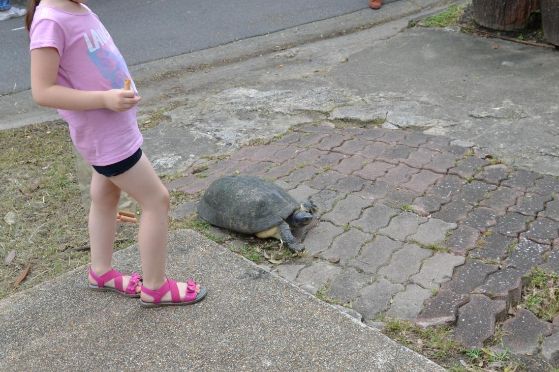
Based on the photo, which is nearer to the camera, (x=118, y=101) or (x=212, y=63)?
(x=118, y=101)

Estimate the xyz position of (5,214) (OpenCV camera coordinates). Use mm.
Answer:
(-1514, 158, 3943)

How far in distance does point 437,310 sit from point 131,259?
1.47 meters

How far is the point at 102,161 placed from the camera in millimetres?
2684

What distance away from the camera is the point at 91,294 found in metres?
3.19

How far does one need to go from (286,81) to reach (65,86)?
10.8 ft

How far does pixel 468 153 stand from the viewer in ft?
13.9

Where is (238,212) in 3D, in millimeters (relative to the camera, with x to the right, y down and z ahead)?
(-202, 131, 3521)

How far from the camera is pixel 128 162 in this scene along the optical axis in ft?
8.89

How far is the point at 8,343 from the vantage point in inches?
114

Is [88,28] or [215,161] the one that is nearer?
[88,28]

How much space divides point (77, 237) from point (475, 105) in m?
2.84

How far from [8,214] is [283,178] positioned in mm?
1545

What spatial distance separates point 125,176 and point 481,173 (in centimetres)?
218

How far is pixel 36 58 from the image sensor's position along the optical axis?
8.13 feet

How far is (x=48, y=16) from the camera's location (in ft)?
8.12

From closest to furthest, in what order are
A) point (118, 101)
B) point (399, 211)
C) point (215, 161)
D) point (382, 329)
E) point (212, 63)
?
point (118, 101) < point (382, 329) < point (399, 211) < point (215, 161) < point (212, 63)

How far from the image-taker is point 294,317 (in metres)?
2.95

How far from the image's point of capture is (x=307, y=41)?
7.03 meters

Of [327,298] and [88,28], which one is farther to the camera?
[327,298]

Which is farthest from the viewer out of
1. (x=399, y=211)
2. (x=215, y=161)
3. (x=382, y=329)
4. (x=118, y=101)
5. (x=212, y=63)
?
(x=212, y=63)

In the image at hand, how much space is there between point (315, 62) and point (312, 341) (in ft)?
12.5

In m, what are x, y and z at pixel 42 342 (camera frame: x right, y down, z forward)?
(-0.95, 0.63, 2.90)
